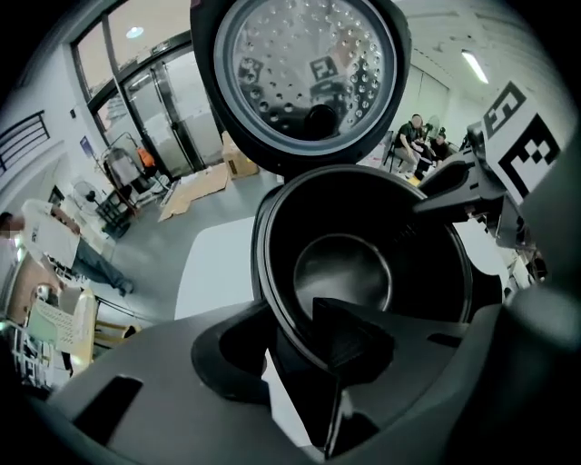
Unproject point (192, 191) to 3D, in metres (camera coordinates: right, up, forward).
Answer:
(-1.733, 0.712, 2.057)

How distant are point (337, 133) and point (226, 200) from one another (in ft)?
6.309

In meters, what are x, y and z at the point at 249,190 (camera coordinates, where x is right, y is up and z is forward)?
(-0.608, 0.596, 1.881)

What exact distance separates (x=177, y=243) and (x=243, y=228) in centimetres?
164.1

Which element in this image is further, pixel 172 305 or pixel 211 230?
pixel 172 305

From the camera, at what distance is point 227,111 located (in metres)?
0.107

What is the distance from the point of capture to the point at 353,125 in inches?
6.50

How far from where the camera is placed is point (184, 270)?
0.330 metres

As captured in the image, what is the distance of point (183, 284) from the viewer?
30.2cm

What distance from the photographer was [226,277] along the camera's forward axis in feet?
1.024

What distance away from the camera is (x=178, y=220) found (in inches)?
65.69

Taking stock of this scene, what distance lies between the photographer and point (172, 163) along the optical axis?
2128 mm

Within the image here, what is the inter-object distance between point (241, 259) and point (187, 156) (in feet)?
10.191

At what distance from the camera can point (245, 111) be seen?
0.383 feet

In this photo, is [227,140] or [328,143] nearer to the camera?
[328,143]

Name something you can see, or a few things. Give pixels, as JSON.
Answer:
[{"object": "dark metal inner pot", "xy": [363, 264]}]

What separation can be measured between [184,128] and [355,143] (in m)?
3.157

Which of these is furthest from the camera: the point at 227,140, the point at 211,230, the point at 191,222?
the point at 227,140
